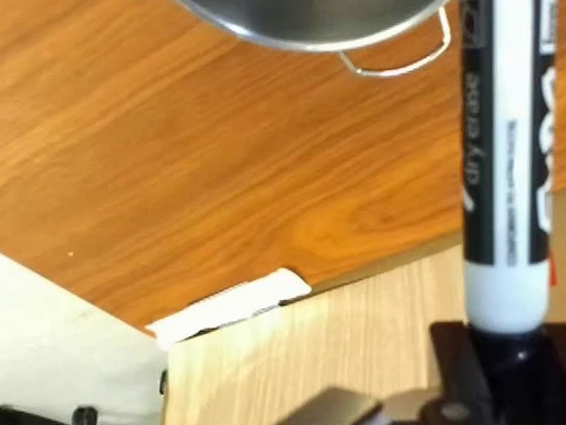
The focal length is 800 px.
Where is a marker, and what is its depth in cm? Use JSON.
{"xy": [513, 286], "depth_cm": 15.7}
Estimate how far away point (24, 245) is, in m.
0.436
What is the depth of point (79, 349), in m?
2.162
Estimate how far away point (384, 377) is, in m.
0.403
